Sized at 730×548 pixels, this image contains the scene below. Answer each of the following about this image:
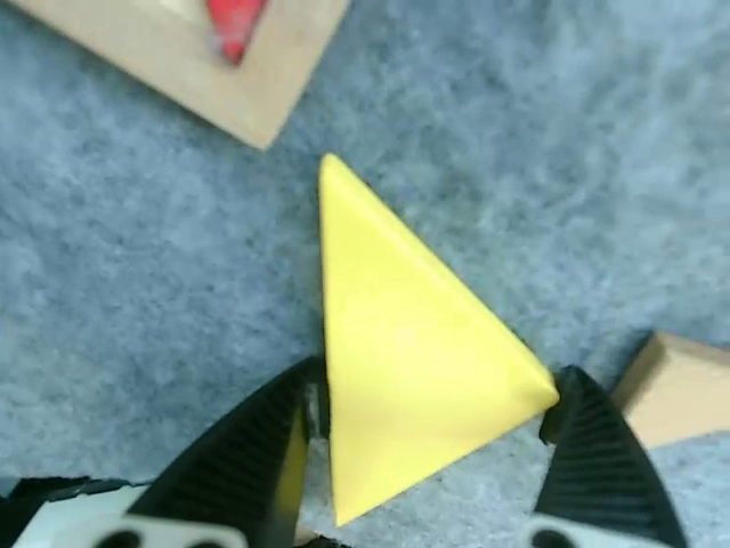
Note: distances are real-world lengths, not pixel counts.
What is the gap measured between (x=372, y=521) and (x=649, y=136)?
117mm

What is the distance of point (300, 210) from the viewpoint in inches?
3.79

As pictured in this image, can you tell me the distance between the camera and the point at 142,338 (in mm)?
117

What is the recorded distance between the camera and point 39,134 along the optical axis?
9.4 cm

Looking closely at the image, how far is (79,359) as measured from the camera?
0.122 metres

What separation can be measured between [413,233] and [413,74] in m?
0.027

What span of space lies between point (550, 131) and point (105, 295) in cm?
9.6

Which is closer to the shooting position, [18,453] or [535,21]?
[535,21]

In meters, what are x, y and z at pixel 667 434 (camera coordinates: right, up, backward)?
(0.062, -0.034, -0.110)

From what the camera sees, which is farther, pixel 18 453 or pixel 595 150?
pixel 18 453

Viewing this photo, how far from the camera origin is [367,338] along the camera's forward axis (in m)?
0.100

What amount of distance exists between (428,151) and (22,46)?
7.1 centimetres

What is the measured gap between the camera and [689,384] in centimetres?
10.2

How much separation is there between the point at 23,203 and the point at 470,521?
129mm

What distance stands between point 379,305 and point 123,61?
0.057m

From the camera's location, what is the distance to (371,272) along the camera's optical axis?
93 mm

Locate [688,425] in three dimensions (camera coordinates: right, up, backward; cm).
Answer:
(6.5, -3.2, -10.8)

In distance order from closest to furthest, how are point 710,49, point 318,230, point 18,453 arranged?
point 710,49
point 318,230
point 18,453

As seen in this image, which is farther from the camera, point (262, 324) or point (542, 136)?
point (262, 324)

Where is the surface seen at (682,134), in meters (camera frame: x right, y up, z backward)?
(0.048, 0.022, -0.082)

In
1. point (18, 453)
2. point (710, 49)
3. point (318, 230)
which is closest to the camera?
point (710, 49)

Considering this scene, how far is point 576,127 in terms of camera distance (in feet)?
0.272

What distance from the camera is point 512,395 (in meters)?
0.104
